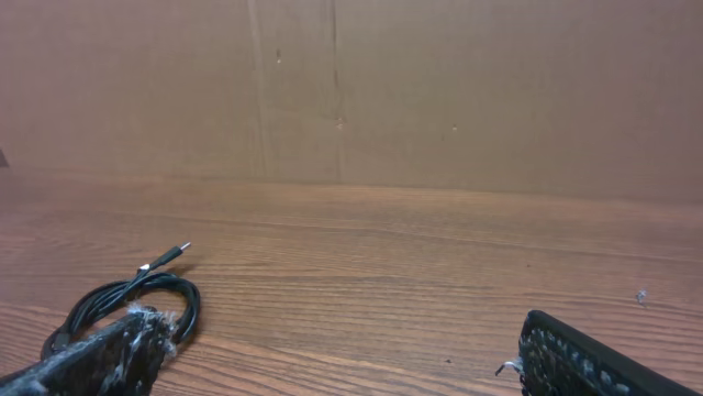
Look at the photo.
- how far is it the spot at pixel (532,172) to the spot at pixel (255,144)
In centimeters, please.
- They're about 48.7 cm apart.
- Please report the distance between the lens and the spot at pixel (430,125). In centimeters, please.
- About 58.6 cm.
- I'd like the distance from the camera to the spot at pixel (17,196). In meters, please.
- Approximately 0.677 m.
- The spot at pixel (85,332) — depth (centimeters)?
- 34.8 cm from the camera.
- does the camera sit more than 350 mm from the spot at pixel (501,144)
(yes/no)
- Yes
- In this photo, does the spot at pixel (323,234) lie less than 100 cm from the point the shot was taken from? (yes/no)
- Yes
